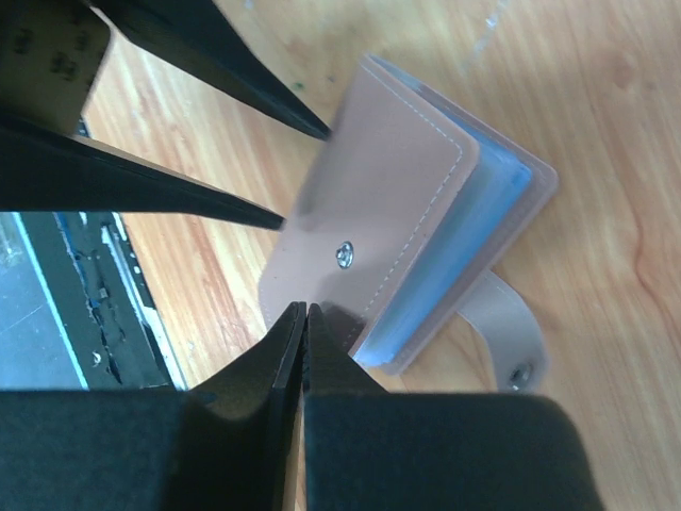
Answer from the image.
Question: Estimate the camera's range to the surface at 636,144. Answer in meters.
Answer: 0.138 m

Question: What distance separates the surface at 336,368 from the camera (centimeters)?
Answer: 9.0 cm

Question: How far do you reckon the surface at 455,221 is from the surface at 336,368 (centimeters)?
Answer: 5.8 cm

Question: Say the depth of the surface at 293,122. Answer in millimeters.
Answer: 151 mm

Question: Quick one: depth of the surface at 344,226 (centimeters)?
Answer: 14.9 cm

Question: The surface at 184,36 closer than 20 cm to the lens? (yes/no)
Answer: Yes

